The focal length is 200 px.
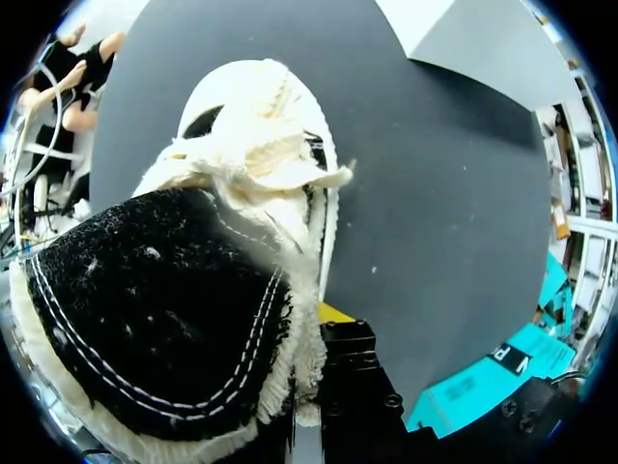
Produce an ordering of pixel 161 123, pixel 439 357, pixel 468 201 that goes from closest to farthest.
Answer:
pixel 161 123, pixel 468 201, pixel 439 357

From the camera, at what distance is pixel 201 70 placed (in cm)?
12.1

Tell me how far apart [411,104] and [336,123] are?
0.237ft

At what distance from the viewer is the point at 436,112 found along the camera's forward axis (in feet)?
0.442

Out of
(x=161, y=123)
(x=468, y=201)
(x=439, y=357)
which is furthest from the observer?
(x=439, y=357)

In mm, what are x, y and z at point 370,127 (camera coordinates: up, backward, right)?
(76, -135, 46)

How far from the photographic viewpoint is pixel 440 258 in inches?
5.90

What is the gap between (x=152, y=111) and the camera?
0.402 feet

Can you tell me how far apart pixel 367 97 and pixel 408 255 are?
130 millimetres

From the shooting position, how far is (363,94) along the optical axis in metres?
0.131

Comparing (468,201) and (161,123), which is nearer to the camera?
(161,123)

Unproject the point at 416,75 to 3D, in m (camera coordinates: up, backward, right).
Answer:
(0.141, -0.129, 0.099)

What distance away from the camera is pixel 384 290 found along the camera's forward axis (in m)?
0.150

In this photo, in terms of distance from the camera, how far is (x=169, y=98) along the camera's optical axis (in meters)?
0.123

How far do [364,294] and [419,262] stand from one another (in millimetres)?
53

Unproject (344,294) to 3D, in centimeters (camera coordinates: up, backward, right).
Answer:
(-4.9, -14.9, 2.6)

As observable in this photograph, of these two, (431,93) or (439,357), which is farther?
(439,357)

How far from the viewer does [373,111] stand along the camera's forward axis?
134 millimetres

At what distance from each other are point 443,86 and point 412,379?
0.317 meters

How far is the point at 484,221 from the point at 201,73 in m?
0.300

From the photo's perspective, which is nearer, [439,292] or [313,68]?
[313,68]

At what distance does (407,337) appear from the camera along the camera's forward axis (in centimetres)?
15.8
